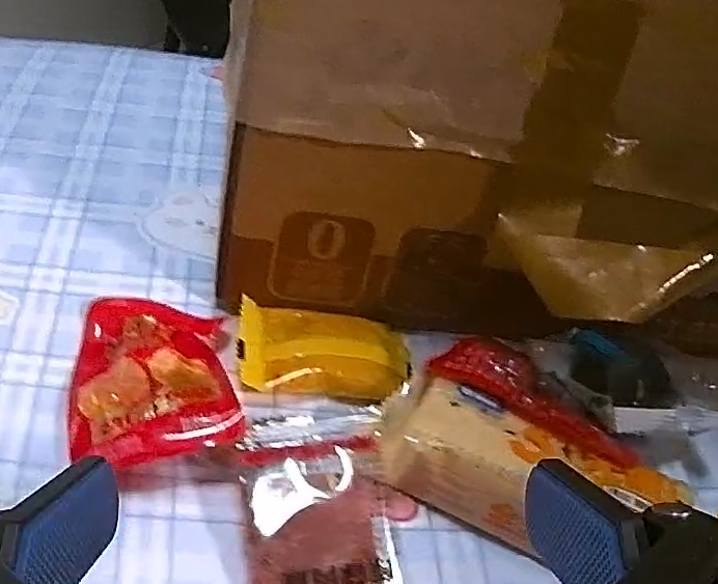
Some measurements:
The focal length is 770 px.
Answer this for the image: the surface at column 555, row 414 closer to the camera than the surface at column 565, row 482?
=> No.
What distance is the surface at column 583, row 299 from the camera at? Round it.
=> 25 centimetres.
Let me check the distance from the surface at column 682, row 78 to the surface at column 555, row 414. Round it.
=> 13 centimetres.
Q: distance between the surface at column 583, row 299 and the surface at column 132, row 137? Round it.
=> 25 centimetres.
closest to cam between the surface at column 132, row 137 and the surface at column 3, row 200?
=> The surface at column 3, row 200.
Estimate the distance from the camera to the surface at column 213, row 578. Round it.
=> 22 centimetres.
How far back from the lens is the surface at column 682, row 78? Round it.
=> 25 centimetres.
